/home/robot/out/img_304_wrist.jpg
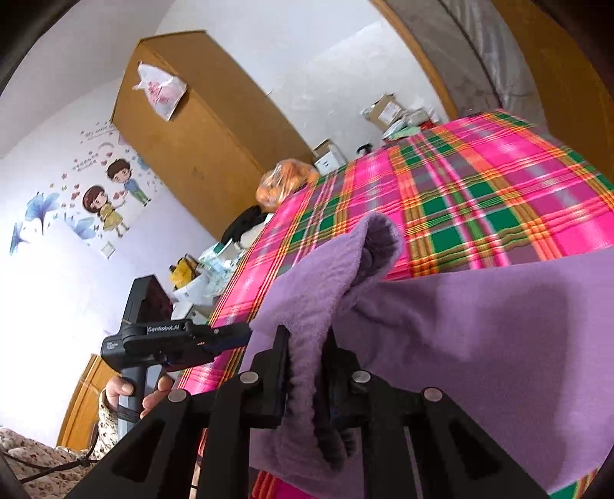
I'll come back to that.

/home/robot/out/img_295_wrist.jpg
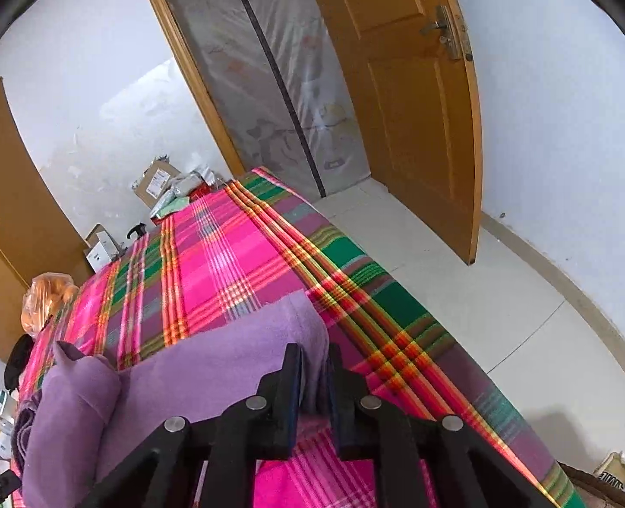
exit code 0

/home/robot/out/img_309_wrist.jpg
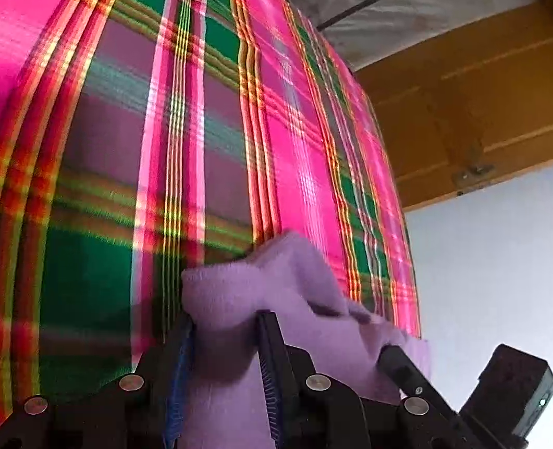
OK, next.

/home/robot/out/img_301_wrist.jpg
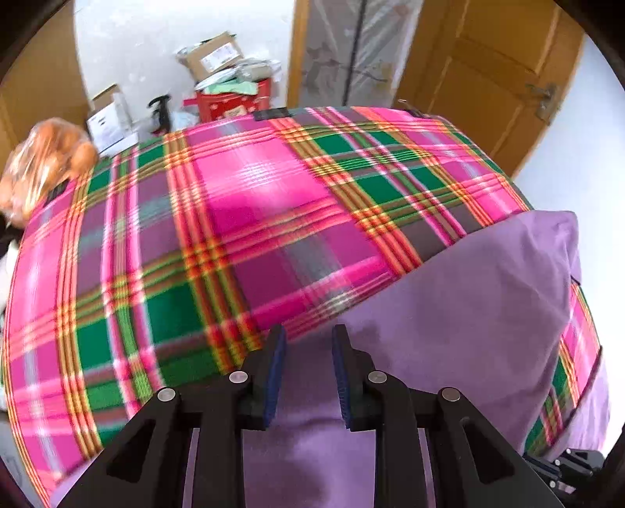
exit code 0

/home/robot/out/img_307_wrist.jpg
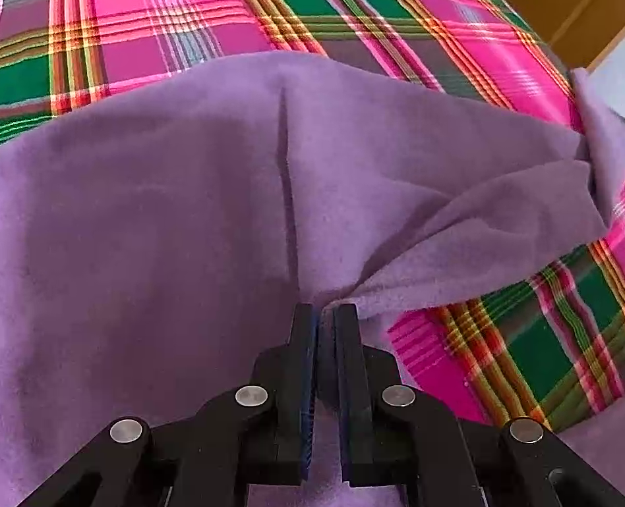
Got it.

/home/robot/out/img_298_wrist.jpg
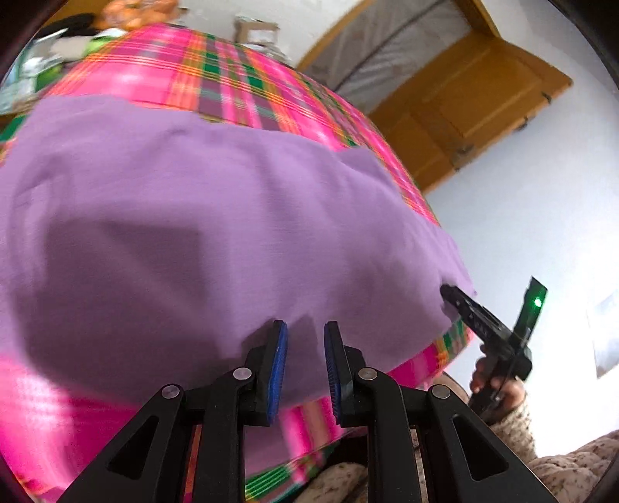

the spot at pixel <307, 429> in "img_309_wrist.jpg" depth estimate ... 2.6 inches
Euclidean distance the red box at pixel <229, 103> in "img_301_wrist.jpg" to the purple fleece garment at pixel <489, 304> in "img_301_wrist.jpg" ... 35.9 inches
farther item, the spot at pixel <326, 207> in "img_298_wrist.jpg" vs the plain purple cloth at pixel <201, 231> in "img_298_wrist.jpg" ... the spot at pixel <326, 207> in "img_298_wrist.jpg"
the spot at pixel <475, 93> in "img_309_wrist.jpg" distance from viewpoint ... 48.1 inches
